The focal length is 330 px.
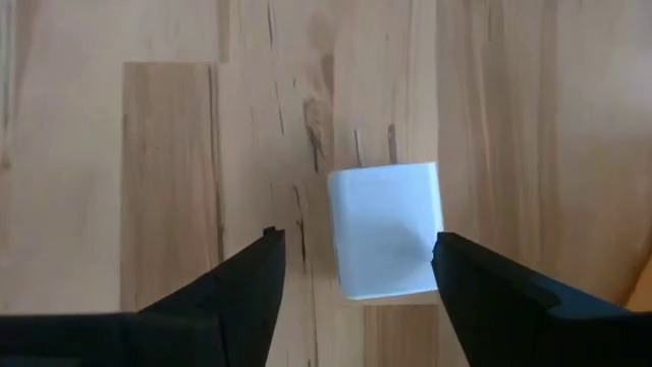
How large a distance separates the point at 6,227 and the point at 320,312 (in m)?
0.129

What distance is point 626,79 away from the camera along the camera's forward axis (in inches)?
5.45

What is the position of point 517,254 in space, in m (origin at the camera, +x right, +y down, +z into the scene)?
(0.076, 0.029, 0.135)

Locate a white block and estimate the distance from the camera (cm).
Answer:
[388,229], 10.8 cm

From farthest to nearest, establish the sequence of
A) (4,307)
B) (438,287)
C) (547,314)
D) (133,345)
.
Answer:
(4,307) → (438,287) → (547,314) → (133,345)

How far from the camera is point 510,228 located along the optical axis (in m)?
0.135

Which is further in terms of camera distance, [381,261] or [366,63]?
[366,63]

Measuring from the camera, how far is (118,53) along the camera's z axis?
13.4cm

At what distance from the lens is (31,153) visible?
5.18 inches

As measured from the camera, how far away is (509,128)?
0.136m

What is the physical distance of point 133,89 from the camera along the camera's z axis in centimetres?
13.3

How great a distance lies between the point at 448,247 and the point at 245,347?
58 millimetres

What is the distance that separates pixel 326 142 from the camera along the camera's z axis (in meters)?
0.135

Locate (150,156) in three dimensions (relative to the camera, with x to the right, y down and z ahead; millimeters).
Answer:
(-73, -11, 133)

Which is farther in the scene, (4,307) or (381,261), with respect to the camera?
(4,307)

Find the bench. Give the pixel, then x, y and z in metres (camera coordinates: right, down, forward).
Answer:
[152, 153], at (-0.072, -0.012, 0.133)

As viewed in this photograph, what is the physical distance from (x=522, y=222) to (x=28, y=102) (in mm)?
207

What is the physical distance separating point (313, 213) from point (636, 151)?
13.7 centimetres

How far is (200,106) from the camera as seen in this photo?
0.134 meters
